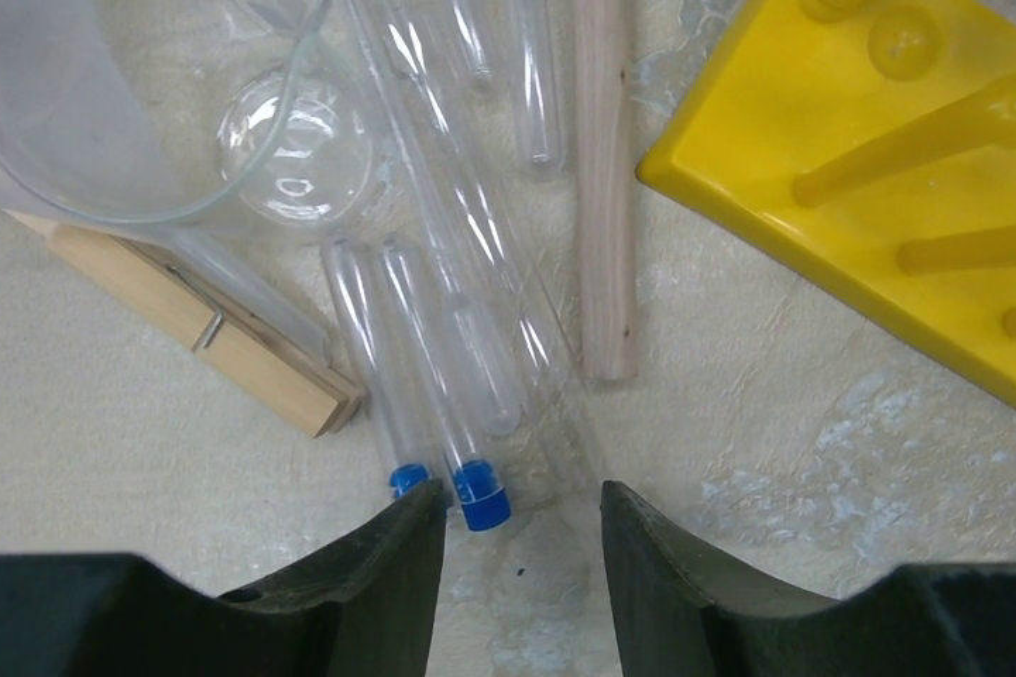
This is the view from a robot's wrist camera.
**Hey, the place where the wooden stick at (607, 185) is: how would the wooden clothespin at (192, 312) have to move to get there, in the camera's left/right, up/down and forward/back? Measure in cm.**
Right by 10.9 centimetres / up by 3.4 centimetres / forward by 0.5 centimetres

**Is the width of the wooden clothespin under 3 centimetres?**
Yes

